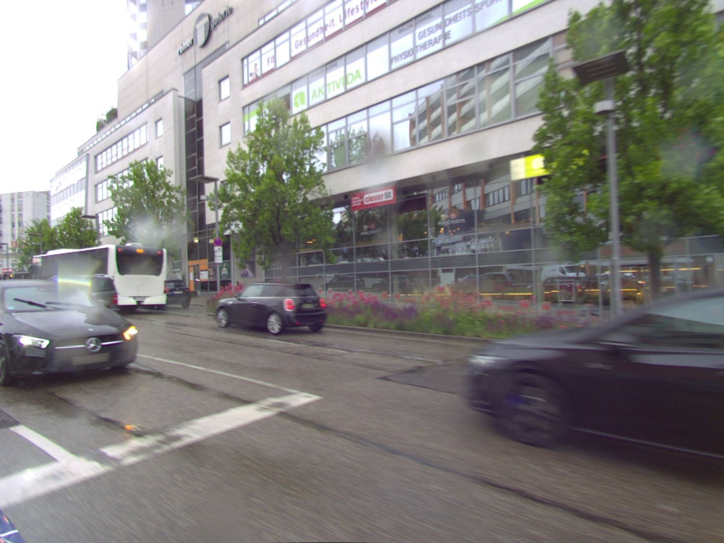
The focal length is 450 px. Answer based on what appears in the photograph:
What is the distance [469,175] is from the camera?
23.7 metres

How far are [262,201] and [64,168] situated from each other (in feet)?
184

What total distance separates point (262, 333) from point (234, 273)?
82.9ft

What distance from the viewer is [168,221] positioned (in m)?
37.4

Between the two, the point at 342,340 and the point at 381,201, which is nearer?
the point at 342,340

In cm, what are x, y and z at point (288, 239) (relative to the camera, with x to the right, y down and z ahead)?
(-409, -170, 2465)

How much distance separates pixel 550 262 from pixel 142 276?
17626mm

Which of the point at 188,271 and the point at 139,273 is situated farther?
the point at 188,271

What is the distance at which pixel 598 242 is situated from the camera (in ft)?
50.7

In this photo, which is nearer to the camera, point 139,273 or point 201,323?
point 201,323

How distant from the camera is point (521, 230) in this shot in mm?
21971

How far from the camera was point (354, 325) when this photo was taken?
13365 millimetres

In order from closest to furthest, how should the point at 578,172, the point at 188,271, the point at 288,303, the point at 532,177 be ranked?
the point at 288,303 → the point at 578,172 → the point at 532,177 → the point at 188,271

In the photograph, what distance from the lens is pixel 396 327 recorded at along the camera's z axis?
12577mm

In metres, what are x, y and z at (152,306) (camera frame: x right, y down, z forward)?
(-9.15, 1.48, 19.16)

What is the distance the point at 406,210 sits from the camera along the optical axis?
87.7ft

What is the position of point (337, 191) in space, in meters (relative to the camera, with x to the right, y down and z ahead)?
(-1.45, -4.50, 26.23)

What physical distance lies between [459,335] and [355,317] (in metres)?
3.38

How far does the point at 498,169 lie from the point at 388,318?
12619 mm

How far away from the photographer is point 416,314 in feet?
41.7

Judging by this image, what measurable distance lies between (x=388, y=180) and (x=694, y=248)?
42.6 ft

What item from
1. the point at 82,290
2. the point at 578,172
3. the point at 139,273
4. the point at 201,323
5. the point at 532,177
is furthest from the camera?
the point at 532,177

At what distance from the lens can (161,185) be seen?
3547 centimetres
